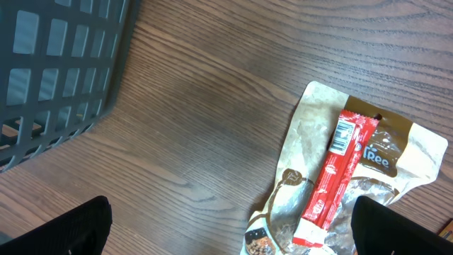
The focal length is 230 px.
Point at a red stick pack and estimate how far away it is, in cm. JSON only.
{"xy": [356, 126], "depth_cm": 21.5}
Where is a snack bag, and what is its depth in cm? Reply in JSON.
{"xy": [398, 165], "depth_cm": 22.8}
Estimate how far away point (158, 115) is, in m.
0.29
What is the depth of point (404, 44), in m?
0.23
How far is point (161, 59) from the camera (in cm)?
27.8
